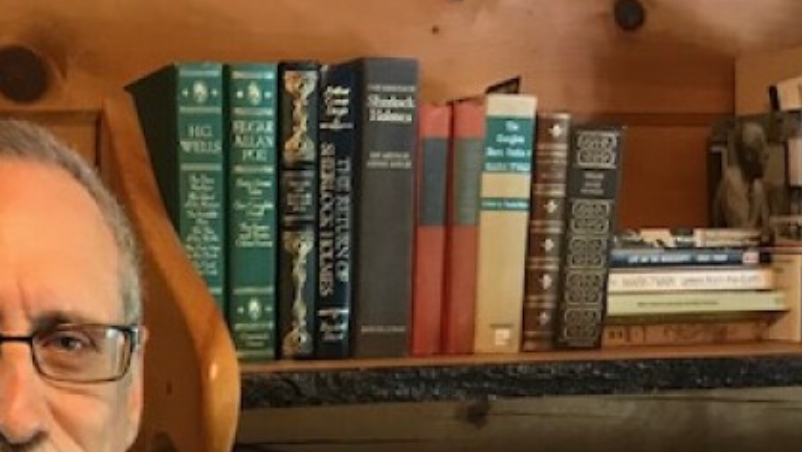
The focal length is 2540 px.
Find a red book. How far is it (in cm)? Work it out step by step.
Position in the image: (431, 225)
Endpoints: (425, 353), (435, 102)
Size in the image = √((435 - 425)² + (353 - 102)²) = 251 px
Real size ≈ 18.7 cm
Distance from the camera = focal length × real size / size in the image = 2540 × 18.7 / 251 = 189.2 cm
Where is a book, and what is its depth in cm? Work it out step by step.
Position in the image: (385, 207)
Endpoints: (381, 357), (389, 58)
Size in the image = √((389 - 381)² + (357 - 58)²) = 299 px
Real size ≈ 22.0 cm
Distance from the camera = focal length × real size / size in the image = 2540 × 22.0 / 299 = 186.9 cm
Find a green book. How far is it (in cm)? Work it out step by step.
Position in the image: (253, 209)
Endpoints: (249, 64), (253, 359)
Size in the image = √((253 - 249)² + (359 - 64)²) = 295 px
Real size ≈ 21.6 cm
Distance from the camera = focal length × real size / size in the image = 2540 × 21.6 / 295 = 186.0 cm
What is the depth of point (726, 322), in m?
2.005
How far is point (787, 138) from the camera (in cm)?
198.9
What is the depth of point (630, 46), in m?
2.069
